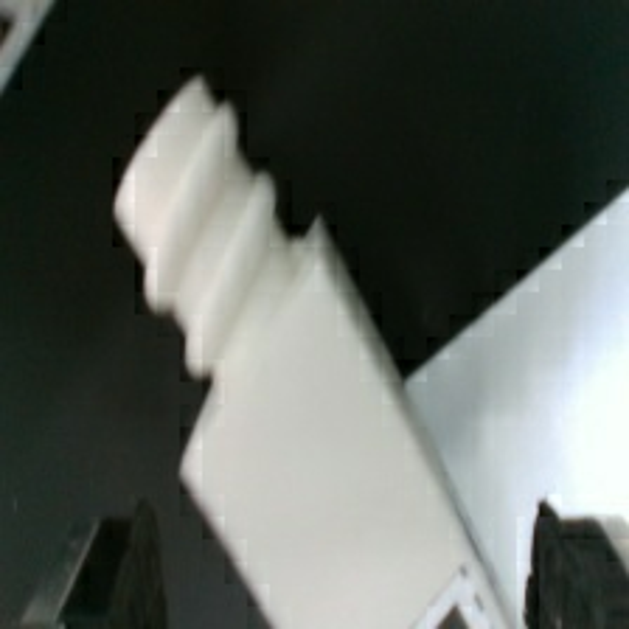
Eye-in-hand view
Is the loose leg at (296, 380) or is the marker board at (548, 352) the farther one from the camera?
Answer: marker board
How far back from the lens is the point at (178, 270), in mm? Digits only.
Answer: 84
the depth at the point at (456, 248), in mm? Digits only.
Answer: 101
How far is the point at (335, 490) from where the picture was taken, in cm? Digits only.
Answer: 8
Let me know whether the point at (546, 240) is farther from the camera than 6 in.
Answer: no
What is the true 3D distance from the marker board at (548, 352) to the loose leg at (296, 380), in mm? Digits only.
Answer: 63
